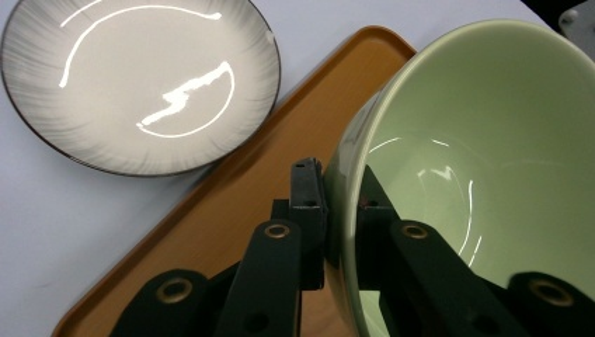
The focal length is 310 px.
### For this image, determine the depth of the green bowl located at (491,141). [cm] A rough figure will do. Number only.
18

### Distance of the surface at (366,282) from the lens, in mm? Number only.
82

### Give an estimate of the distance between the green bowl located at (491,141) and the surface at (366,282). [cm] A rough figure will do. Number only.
14

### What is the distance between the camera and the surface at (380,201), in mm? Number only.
84

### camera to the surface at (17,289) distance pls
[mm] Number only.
203

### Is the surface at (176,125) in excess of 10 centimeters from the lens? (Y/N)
Y

